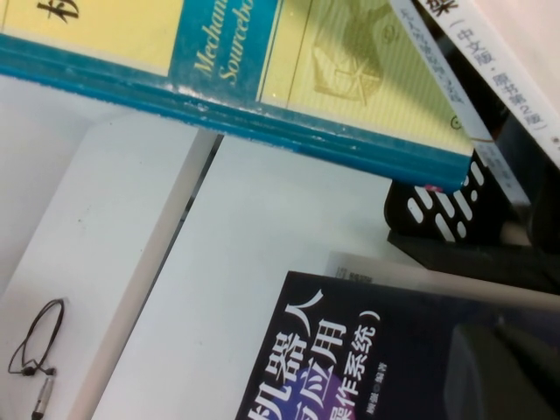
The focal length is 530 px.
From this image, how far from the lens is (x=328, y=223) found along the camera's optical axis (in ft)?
1.57

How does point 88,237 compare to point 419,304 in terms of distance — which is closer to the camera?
point 419,304

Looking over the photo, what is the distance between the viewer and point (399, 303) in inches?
11.10

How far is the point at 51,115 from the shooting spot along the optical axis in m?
1.14

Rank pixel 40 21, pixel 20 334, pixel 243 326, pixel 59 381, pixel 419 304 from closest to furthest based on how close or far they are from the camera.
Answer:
pixel 40 21 < pixel 419 304 < pixel 243 326 < pixel 59 381 < pixel 20 334

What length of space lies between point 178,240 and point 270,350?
1.156ft

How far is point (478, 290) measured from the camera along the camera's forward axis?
29.8 centimetres

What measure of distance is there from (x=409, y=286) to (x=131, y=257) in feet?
1.61

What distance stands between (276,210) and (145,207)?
302mm

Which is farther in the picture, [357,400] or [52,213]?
[52,213]

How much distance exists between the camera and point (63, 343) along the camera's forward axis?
30.18 inches

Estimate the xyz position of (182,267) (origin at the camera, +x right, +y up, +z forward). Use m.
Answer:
(-0.113, -0.054, 0.624)

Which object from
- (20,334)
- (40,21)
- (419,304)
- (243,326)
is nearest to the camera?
(40,21)

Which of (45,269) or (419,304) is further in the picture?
(45,269)

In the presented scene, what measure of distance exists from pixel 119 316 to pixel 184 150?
25.0 cm

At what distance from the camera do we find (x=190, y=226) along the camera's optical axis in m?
0.66

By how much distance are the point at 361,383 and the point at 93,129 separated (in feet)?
3.29

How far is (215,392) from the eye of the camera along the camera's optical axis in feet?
1.58

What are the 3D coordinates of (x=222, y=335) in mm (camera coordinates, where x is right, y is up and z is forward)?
(-54, -110, 512)

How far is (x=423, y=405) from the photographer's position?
248 mm

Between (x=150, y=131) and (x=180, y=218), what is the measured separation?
0.22m

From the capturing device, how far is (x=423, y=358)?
25.9cm

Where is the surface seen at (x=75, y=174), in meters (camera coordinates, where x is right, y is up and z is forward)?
(-0.410, 0.095, 1.081)
